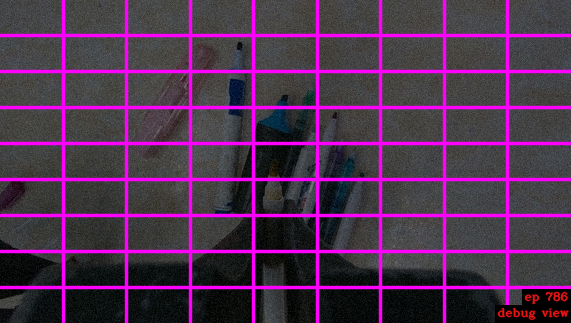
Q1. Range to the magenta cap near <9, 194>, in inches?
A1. I'd estimate 11.8 in.

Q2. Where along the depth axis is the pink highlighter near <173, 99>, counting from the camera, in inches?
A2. Close to 9.6 in.

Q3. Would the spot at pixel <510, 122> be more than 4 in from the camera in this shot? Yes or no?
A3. yes

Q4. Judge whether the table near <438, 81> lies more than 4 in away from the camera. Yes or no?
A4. yes

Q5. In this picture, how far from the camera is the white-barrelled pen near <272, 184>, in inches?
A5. About 4.9 in.

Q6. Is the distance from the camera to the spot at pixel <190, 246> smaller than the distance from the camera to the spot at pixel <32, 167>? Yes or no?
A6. yes

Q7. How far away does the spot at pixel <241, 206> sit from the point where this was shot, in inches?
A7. Around 9.0 in.

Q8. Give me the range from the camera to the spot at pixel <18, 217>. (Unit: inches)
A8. About 12.2 in.

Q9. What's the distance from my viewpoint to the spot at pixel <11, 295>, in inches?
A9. About 9.2 in.

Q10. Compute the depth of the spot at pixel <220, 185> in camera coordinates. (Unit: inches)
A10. Close to 9.1 in.

